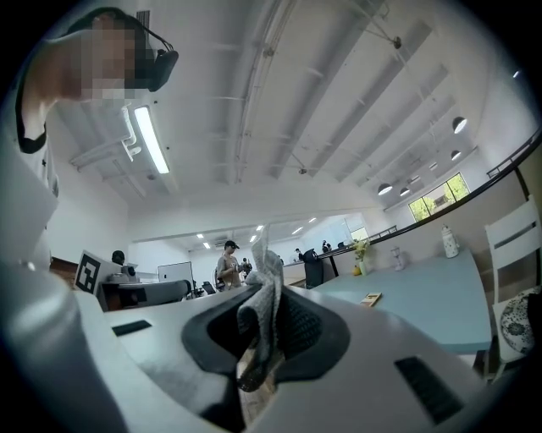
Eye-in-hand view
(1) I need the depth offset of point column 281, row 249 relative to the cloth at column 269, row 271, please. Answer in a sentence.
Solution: The difference in camera distance, point column 281, row 249 minus the cloth at column 269, row 271, is 15.6 ft.
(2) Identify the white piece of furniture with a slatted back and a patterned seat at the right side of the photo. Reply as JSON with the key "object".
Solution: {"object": "chair"}
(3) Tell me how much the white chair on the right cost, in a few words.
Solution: Can't tell from the photo.
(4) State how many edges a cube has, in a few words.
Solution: Twelve edges.
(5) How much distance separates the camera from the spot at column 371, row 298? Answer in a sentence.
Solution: From the lens, the spot at column 371, row 298 is about 1.5 ft away.
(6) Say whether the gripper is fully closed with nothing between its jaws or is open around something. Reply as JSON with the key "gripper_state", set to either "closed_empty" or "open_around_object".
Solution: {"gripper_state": "open_around_object"}
